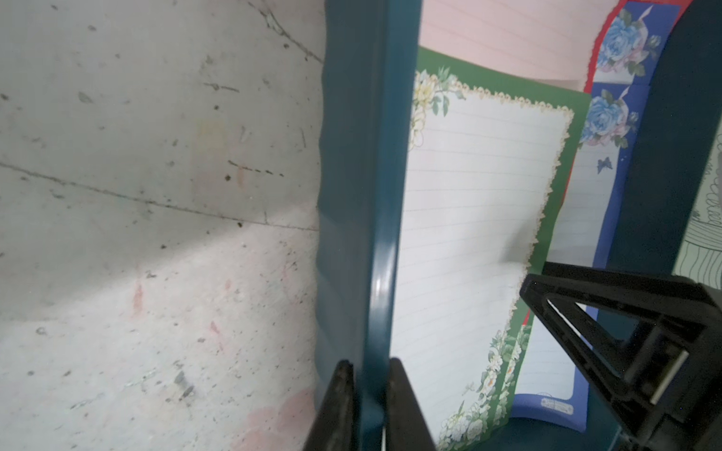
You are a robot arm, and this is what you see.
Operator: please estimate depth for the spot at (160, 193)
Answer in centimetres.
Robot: approximately 10.8 cm
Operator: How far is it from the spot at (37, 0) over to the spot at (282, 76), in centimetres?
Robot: approximately 6.5 cm
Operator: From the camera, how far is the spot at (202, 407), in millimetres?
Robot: approximately 141 mm
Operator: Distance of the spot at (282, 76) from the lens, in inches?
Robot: approximately 4.5 in
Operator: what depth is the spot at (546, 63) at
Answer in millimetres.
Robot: approximately 162 mm
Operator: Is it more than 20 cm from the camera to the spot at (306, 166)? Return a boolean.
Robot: false
